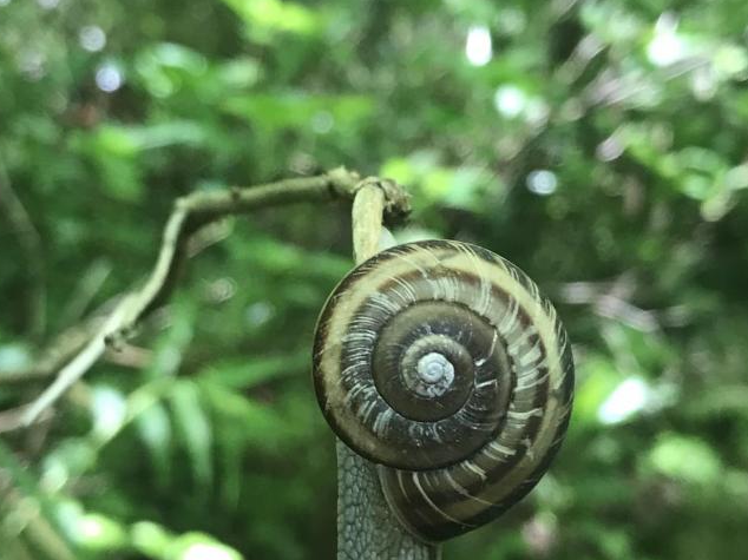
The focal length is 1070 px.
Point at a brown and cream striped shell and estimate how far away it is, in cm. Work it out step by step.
Position in the image: (444, 380)
Endpoints: (400, 245), (490, 518)
Size in the image = √((490 - 400)² + (518 - 245)²) = 287 px
Physical size ≈ 3.1 cm
Distance = focal length · physical size / size in the image = 1070 · 3.1 / 287 = 11.6 cm
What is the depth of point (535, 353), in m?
0.12
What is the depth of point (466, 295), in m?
0.12
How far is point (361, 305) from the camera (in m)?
0.11
